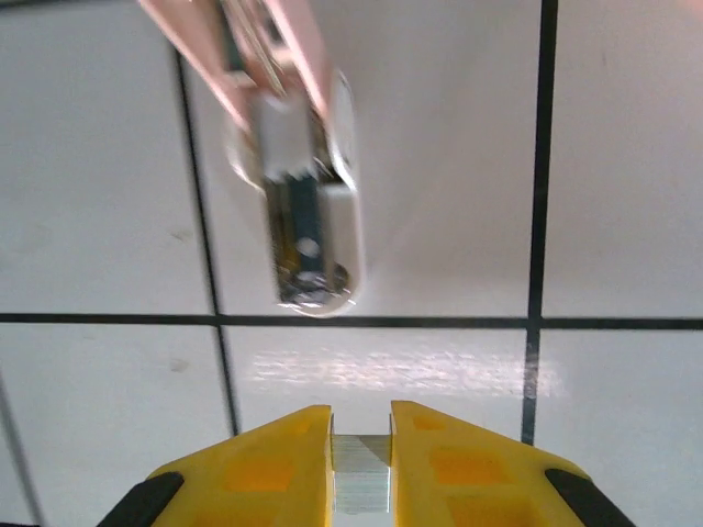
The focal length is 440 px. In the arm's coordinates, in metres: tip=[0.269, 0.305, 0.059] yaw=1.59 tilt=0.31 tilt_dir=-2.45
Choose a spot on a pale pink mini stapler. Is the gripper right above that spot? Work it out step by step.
Pale pink mini stapler: at (257, 52)
Going straight down, the gripper lands at: (387, 345)
Gap right in the image ≈ -0.020 m
Gap up in the image ≈ 0.077 m
Image right, in the arm's axes = (cos(yaw), sin(yaw)) = (cos(1.59), sin(1.59)) = (-0.019, 1.000)
Image up, in the arm's axes = (-sin(yaw), cos(yaw)) = (-1.000, -0.019)
Move = gap right × image right + gap up × image up = -0.020 × (-0.019, 1.000) + 0.077 × (-1.000, -0.019) = (-0.077, -0.021) m
Target = tip + move = (0.269, 0.305) + (-0.077, -0.021) = (0.192, 0.284) m
Distance to move = √((-0.077)² + (-0.021)²) = 0.080 m
Lined up (within 0.02 m)? 0.080 ≥ 0.02, so no
